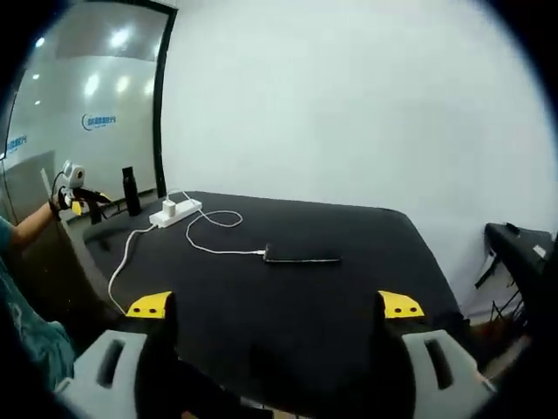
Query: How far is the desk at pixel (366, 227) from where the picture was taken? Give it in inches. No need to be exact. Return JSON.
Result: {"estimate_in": 20}
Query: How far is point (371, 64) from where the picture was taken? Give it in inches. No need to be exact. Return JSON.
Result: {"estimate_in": 19}
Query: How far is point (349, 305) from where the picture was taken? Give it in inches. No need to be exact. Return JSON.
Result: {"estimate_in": 9}
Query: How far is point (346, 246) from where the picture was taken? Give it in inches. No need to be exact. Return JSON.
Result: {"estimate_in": 16}
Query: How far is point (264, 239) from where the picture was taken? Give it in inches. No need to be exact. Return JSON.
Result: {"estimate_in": 18}
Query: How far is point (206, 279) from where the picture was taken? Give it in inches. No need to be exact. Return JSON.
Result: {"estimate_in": 12}
